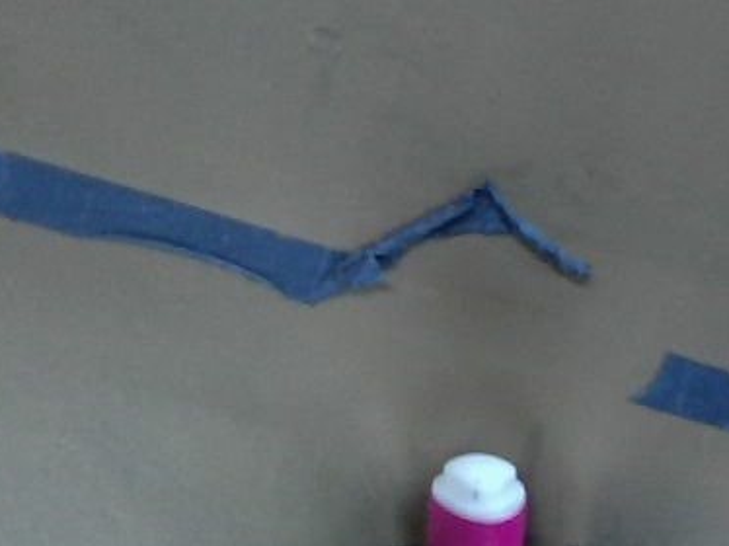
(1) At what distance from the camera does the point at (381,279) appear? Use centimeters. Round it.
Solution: 15 centimeters
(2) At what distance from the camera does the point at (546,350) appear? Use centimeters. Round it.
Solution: 15 centimeters
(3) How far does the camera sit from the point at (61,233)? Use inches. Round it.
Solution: 6 inches
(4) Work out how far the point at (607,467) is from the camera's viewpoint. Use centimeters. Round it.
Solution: 15 centimeters
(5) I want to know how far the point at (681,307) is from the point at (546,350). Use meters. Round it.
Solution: 0.02 meters
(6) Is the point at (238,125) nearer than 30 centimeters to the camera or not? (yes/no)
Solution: yes
